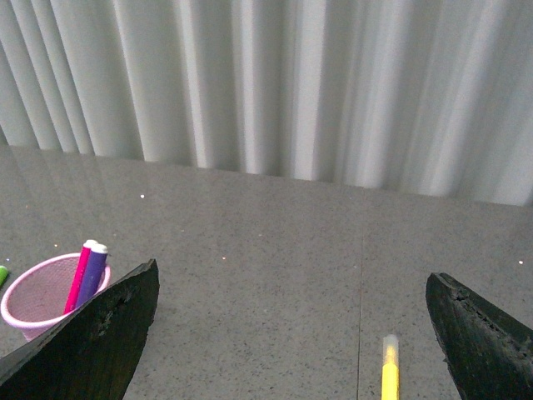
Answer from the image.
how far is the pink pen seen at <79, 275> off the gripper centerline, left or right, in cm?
18.9 cm left or so.
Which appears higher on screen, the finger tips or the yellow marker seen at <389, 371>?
In the 2D image, the finger tips appear higher than the yellow marker seen at <389, 371>.
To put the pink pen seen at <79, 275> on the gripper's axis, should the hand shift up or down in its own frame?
For pointing at the pink pen seen at <79, 275>, the required vertical shift in the tool frame is down.
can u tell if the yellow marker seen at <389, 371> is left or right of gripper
My answer: right.
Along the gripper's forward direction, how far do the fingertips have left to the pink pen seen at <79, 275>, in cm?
Roughly 16.4 cm ahead of the tips.
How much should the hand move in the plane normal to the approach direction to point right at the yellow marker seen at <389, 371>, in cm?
Aligning the claw with the yellow marker seen at <389, 371> in the gripper's own frame takes 11.1 cm right and 23.1 cm down.
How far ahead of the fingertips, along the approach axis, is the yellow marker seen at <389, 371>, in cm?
The yellow marker seen at <389, 371> is 12.0 cm ahead.
